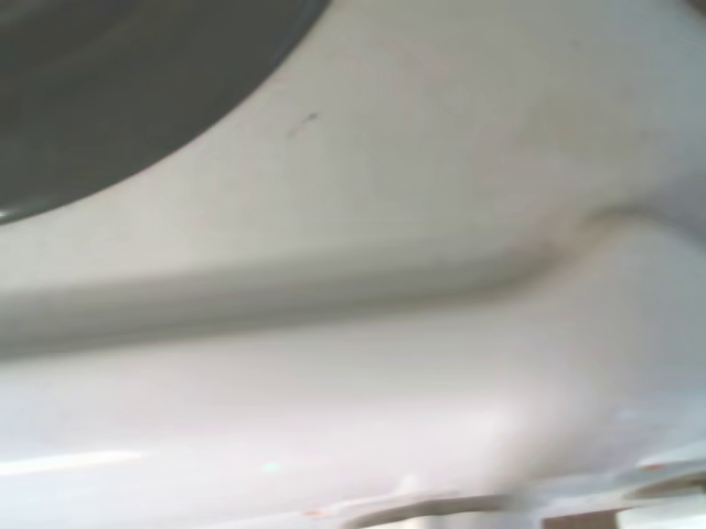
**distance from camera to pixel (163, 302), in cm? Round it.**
around 11 centimeters

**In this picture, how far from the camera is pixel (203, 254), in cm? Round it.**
around 11 centimeters

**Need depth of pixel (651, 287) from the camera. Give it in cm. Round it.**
around 10 centimeters

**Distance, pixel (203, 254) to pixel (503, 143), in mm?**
around 55 millimeters

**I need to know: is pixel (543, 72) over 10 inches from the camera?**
nope

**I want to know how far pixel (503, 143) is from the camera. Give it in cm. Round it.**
around 12 centimeters

